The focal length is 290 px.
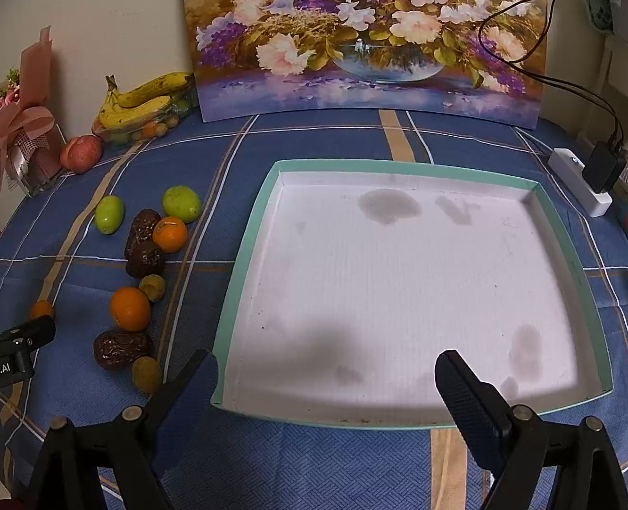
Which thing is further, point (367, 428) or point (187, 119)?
point (187, 119)

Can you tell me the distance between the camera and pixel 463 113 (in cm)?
38.7

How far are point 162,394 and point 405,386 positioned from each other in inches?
5.92

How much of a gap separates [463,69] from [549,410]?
1.495ft

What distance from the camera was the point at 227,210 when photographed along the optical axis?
28.6 centimetres

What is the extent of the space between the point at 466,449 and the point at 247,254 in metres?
0.211

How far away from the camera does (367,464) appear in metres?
0.142

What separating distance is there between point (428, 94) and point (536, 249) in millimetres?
293

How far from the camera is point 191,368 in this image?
0.283 ft

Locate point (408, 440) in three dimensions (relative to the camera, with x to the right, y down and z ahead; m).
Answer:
(0.059, 0.116, 0.148)

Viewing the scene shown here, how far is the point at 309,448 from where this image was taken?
15.1cm

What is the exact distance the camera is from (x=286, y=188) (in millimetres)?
294

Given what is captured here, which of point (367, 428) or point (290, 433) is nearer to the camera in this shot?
point (367, 428)

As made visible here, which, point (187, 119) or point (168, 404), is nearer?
point (168, 404)

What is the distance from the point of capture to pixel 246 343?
0.648 feet

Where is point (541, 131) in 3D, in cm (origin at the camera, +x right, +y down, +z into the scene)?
(42.2, -24.3, 38.1)

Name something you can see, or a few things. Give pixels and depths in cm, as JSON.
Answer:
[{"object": "white tray", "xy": [558, 229], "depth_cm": 21.0}]

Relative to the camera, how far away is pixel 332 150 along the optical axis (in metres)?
0.329
